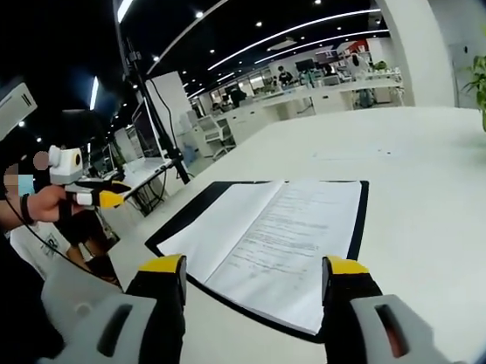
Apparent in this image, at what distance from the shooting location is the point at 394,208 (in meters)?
0.235

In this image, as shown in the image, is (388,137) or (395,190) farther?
(388,137)

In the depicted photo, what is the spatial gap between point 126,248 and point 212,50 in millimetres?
5343

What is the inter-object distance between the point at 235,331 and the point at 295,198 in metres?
0.273

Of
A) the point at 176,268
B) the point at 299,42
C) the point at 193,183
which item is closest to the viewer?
the point at 176,268

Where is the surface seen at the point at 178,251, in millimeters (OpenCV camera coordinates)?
(-137, 148, 357)

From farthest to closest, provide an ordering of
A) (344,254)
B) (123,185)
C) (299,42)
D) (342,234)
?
(299,42)
(123,185)
(342,234)
(344,254)

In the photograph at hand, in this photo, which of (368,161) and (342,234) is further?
(368,161)

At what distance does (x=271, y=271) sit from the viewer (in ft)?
0.776

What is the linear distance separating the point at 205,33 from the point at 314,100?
10.792 ft

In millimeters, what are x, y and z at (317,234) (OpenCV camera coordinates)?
(116, 83, 265)

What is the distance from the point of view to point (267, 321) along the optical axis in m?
0.178

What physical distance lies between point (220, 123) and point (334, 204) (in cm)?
336.7

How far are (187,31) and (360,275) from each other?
12.825 ft

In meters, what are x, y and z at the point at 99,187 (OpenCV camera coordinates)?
(-0.309, 0.012, 0.309)

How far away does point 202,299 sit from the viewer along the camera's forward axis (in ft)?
0.789

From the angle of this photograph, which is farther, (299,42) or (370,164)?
(299,42)

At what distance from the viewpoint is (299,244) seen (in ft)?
0.863

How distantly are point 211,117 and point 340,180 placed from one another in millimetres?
3245

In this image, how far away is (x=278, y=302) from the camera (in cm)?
18.7

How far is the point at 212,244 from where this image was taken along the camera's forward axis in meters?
0.343

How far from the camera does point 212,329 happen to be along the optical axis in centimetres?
18.8

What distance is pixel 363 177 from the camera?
34.4cm
